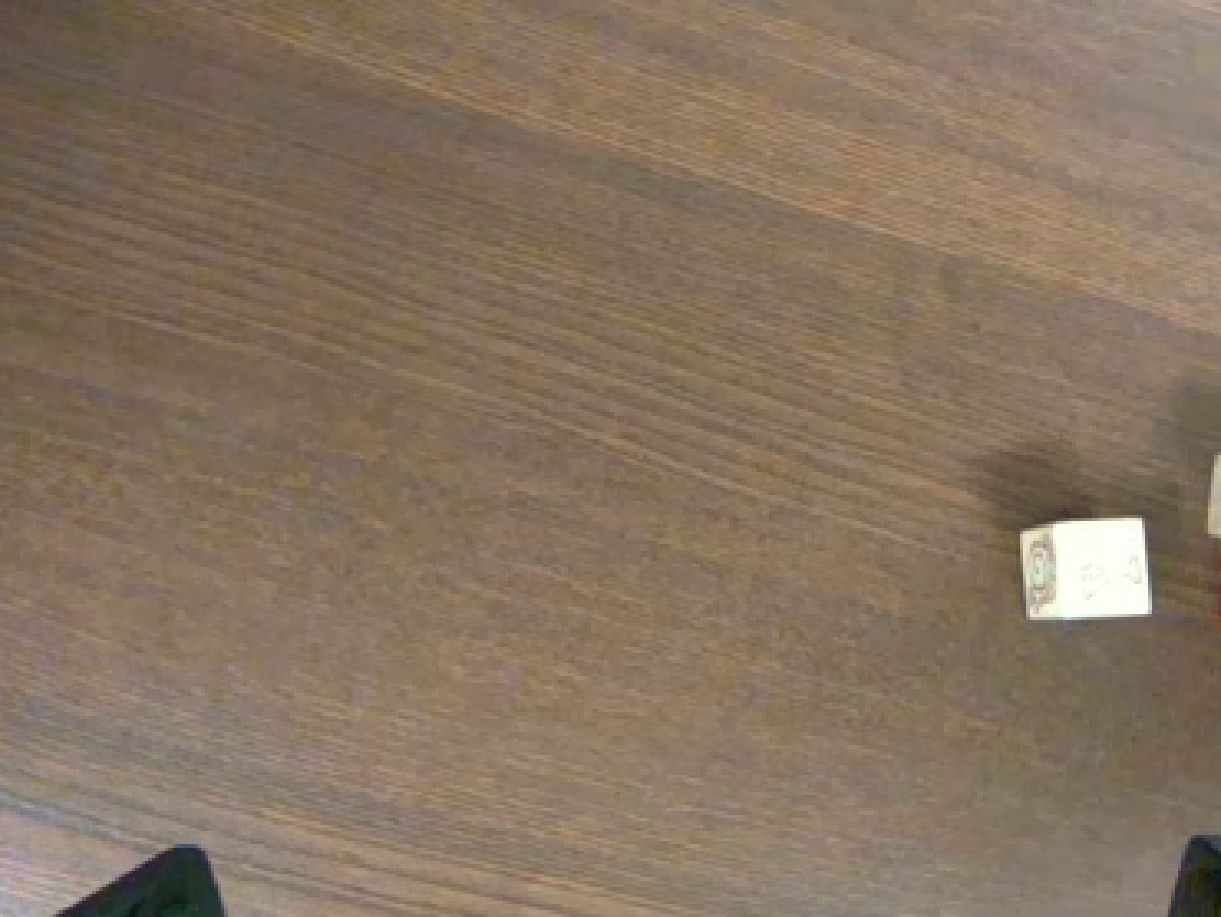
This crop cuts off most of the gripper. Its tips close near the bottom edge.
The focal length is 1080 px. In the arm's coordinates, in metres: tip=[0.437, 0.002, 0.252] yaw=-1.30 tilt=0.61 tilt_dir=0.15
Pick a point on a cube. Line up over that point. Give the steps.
Cube: pixel (1087, 559)
Spot straight below the gripper: (635, 740)
Offset right in the picture ≈ 0.142 m
Offset up in the picture ≈ 0.058 m
Picture right, in the arm's axes = (cos(yaw), sin(yaw)) = (cos(-1.30), sin(-1.30)) = (0.267, -0.964)
Picture up, in the arm's axes = (-sin(yaw), cos(yaw)) = (0.964, 0.267)
Move = offset right × picture right + offset up × picture up = 0.142 × (0.267, -0.964) + 0.058 × (0.964, 0.267) = (0.094, -0.121) m
Target = tip + move = (0.437, 0.002) + (0.094, -0.121) = (0.531, -0.119) m
Length of the move = √(0.094² + (-0.121)²) = 0.153 m
Lined up already (within 0.02 m)? 0.153 ≥ 0.02, so no
